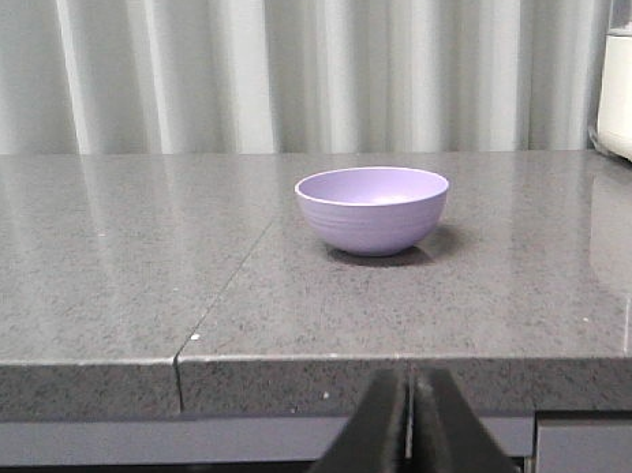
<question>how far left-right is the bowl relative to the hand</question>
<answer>31 millimeters to the left</answer>
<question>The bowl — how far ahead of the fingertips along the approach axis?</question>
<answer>approx. 399 millimeters</answer>
